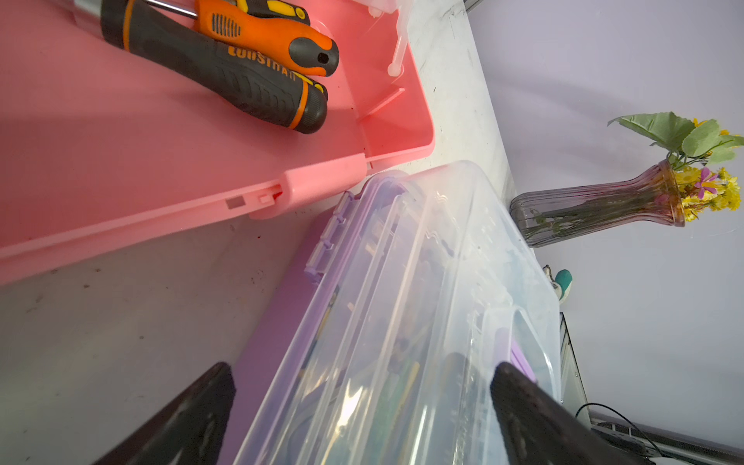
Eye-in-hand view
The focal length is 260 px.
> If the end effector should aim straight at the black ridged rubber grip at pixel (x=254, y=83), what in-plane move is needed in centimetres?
Adjust 6.7cm left and 9.1cm up.
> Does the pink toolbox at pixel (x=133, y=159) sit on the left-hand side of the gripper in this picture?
yes
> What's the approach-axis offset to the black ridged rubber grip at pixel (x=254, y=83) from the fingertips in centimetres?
That'd be 11.3cm.
